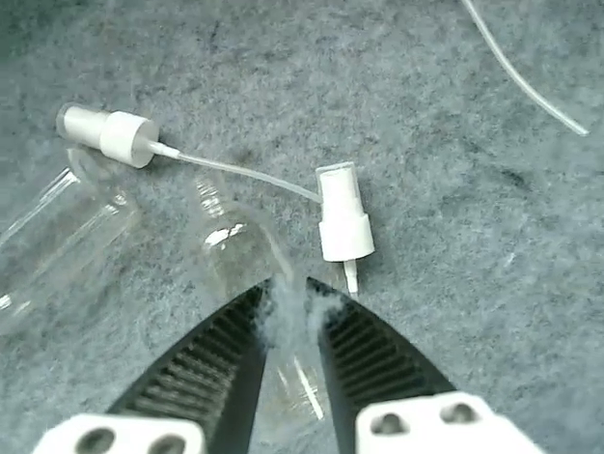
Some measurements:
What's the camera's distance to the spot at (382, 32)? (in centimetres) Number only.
21.1

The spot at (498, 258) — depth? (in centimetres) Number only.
20.2

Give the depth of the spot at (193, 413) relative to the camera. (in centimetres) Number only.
8.3

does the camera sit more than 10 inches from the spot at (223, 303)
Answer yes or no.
no

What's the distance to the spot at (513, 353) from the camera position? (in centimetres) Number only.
20.0

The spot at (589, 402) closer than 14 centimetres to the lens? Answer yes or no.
no

